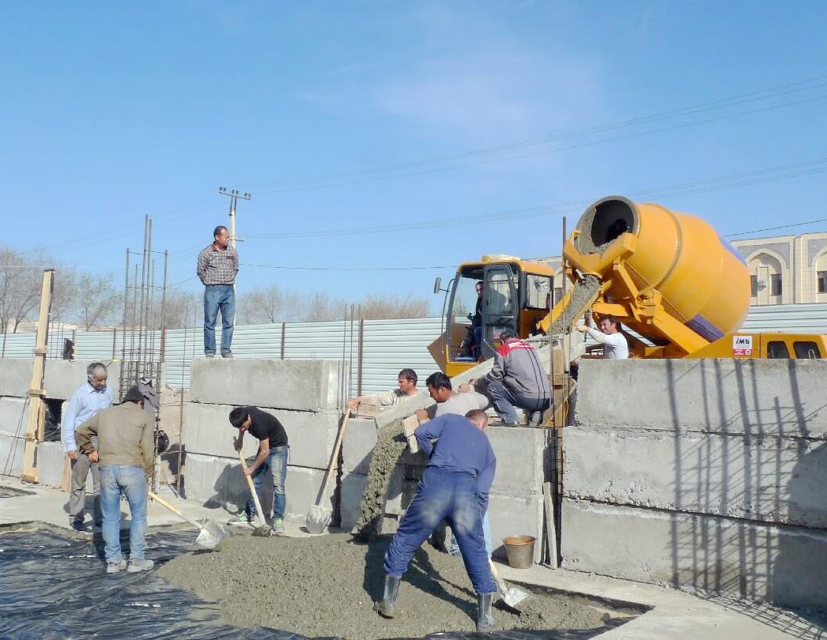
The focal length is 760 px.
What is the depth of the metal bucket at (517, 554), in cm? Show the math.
Endpoints: (519, 535), (519, 568)
Real span ≈ 29.8 cm
Span in the image = 568 - 535 = 33 px
Distance from the camera = focal length × real span / span in the image = 760 × 29.8 / 33 = 686.3 cm
